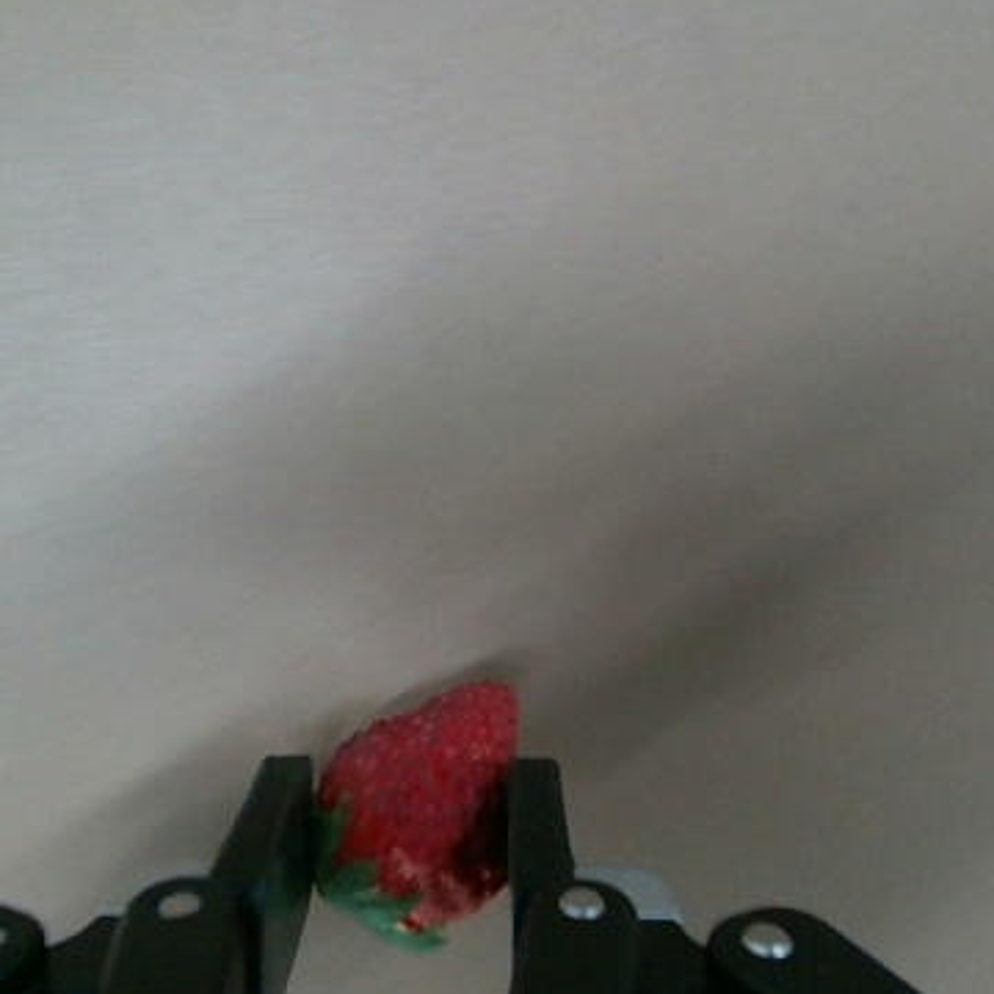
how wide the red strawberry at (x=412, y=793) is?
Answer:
2.6 cm
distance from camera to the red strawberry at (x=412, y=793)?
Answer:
14.8 cm
